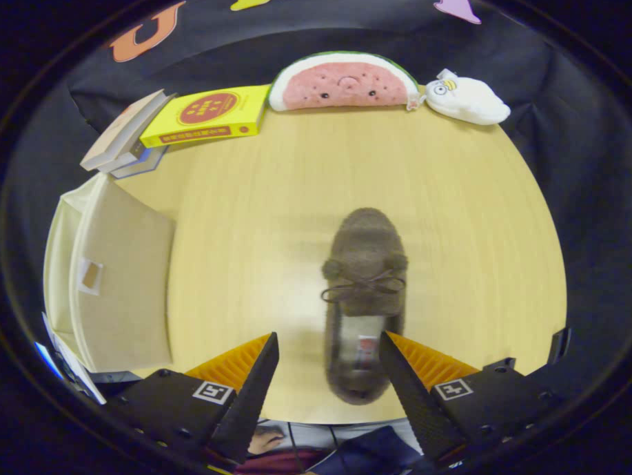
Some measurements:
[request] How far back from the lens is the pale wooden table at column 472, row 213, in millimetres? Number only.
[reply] 282
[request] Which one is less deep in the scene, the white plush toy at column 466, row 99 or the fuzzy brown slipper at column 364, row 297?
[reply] fuzzy brown slipper
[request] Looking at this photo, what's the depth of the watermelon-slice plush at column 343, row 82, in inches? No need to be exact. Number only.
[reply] 12
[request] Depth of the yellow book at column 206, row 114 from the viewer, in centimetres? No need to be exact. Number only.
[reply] 35
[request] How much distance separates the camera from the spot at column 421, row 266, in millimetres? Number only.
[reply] 259
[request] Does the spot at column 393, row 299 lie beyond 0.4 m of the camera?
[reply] no
